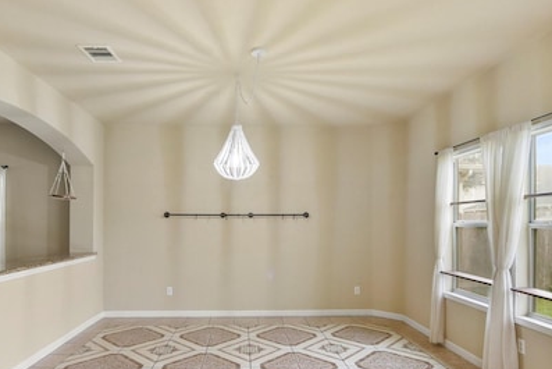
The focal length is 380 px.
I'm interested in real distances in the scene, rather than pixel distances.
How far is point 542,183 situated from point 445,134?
142 cm

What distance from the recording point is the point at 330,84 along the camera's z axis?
402cm

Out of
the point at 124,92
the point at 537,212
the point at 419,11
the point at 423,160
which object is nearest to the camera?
the point at 419,11

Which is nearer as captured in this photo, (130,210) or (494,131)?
(494,131)

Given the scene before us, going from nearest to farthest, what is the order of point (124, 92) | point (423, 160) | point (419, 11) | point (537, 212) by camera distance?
point (419, 11)
point (537, 212)
point (124, 92)
point (423, 160)

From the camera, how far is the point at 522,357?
10.2 ft

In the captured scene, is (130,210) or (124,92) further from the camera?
(130,210)

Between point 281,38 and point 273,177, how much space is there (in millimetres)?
2824

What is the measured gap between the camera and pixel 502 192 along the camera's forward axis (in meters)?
3.36

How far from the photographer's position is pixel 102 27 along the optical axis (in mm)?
2766

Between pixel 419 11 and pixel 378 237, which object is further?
pixel 378 237

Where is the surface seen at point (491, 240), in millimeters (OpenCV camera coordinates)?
(1871, 500, 3445)

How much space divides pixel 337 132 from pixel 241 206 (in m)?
1.78

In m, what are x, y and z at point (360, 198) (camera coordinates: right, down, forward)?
(1.23, 0.23, 5.72)

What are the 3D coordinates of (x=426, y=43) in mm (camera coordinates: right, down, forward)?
(1158, -1079, 3178)

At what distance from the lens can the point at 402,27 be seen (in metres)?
2.90

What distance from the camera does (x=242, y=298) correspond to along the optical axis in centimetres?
543

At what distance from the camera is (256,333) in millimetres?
4612

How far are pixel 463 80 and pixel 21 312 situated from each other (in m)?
4.83

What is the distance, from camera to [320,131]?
5.75m

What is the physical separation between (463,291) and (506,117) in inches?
73.9

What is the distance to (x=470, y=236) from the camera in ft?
13.8

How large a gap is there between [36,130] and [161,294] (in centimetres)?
268
